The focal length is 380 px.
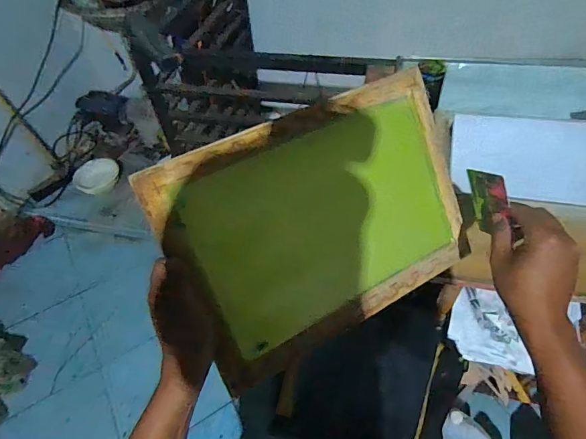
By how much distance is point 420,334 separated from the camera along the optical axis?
4.024 feet

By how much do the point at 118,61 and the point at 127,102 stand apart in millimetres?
223

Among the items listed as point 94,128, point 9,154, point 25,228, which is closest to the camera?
point 9,154

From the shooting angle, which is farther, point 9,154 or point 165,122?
point 9,154

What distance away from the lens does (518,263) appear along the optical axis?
1.234ft

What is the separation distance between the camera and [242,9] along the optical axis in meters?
1.84

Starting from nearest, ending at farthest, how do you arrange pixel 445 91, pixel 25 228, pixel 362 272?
pixel 362 272 → pixel 445 91 → pixel 25 228

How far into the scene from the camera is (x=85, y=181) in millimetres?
2048

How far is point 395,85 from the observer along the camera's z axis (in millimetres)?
453

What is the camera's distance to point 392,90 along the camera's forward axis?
17.75 inches

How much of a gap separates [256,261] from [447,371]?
38.79 inches

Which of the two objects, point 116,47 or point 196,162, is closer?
point 196,162

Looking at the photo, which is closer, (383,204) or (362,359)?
(383,204)

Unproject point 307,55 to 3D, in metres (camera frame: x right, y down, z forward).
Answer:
(0.078, -0.889, 2.085)

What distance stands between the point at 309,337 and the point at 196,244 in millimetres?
1035

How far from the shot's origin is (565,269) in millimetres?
357

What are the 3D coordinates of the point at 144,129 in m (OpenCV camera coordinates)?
(-0.916, -0.556, 2.394)

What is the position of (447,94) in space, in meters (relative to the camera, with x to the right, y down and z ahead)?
(0.406, -0.327, 0.995)

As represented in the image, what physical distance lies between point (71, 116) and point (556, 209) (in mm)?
2277

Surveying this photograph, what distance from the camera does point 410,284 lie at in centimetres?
48.0

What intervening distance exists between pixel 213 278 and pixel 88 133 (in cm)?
218.5

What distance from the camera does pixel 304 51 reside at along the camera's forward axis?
81.36 inches

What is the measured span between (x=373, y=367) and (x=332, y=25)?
1.72 meters
